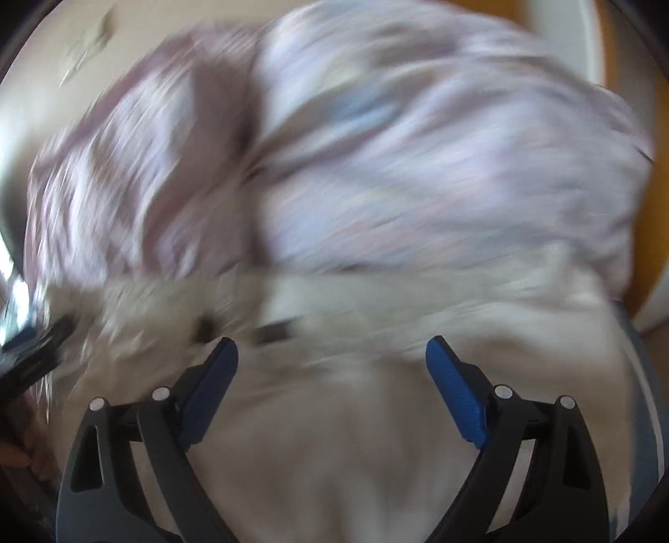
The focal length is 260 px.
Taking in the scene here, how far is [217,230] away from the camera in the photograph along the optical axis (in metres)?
0.207

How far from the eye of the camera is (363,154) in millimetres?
175

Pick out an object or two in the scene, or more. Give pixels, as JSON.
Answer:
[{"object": "jacket", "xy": [355, 439]}]

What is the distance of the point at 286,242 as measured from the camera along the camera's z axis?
0.618 feet

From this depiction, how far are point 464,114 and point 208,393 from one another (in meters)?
0.208

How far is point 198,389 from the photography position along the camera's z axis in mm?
70

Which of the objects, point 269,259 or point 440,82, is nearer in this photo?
point 440,82

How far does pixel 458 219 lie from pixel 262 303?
0.165 meters

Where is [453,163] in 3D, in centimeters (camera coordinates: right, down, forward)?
(8.2, -7.5, 15.1)

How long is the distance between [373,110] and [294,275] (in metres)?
0.134

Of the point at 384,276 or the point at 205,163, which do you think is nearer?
the point at 384,276

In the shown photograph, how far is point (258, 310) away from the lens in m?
0.211

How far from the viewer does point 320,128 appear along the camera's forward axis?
0.549 ft

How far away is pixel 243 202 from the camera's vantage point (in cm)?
20.8

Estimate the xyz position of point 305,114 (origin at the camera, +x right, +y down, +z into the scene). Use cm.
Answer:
(-2.0, -11.4, 15.9)

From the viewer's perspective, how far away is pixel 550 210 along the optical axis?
128 millimetres

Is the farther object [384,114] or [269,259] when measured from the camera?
[269,259]

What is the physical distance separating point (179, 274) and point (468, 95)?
258 millimetres
